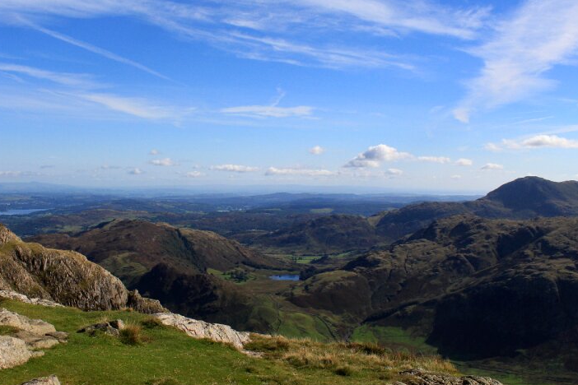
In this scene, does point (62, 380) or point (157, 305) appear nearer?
point (62, 380)

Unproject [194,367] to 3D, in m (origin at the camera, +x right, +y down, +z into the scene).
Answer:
(-4.77, 8.81, 21.08)

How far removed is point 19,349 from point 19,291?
3722 centimetres

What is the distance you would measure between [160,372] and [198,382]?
6.60 feet

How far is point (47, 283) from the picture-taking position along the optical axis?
5491 centimetres

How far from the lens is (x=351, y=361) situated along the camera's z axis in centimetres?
2579

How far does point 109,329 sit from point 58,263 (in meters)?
39.2

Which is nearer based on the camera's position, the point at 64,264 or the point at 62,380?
the point at 62,380

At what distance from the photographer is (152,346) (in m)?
23.8

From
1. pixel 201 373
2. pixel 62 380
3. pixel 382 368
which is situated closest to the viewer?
pixel 62 380

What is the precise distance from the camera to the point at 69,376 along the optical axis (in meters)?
17.1

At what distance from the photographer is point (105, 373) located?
18028mm

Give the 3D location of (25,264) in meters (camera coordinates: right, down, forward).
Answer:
(-34.74, 9.53, 54.08)

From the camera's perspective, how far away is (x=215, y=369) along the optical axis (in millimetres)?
21116

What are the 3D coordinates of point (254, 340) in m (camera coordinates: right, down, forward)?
(-2.54, 10.62, 30.13)

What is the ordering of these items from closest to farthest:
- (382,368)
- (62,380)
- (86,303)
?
(62,380)
(382,368)
(86,303)

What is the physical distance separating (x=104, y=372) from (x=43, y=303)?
20.6m

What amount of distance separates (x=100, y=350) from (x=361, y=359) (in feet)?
49.7

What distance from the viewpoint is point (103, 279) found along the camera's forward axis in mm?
59081

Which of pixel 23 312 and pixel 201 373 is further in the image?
pixel 23 312

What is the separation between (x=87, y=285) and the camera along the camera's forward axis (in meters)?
57.0

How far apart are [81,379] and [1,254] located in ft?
147

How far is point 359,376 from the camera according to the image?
2191 centimetres
